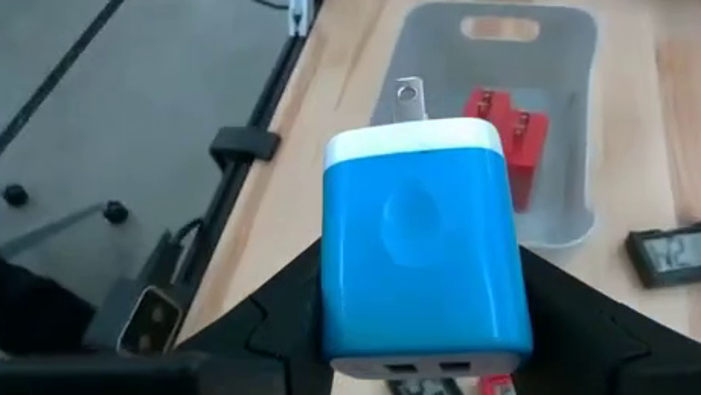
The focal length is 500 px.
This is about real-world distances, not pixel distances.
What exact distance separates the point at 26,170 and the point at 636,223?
6.080ft

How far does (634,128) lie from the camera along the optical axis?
1.227 feet

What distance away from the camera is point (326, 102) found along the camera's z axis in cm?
44.9

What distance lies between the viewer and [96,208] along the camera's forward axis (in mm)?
1524

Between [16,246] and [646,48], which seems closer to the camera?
[646,48]

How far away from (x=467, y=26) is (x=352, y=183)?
0.346 m

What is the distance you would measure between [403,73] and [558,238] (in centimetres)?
16.5

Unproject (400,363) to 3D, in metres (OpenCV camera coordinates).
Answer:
(0.008, 0.026, 0.079)

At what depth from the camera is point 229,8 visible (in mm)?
1997

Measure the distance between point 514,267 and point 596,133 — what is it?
0.351 metres

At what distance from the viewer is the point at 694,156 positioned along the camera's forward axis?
35.1 centimetres

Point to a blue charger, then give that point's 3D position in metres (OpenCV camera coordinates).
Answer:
[419,252], at (0.011, 0.009, 0.078)

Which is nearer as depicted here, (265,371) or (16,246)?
(265,371)

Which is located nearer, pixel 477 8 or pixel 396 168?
pixel 396 168

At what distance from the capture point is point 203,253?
383 millimetres

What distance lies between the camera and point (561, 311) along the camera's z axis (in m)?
0.072

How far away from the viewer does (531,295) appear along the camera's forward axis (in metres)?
0.081

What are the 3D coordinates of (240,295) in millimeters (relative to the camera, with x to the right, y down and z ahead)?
(-78, 69, 360)
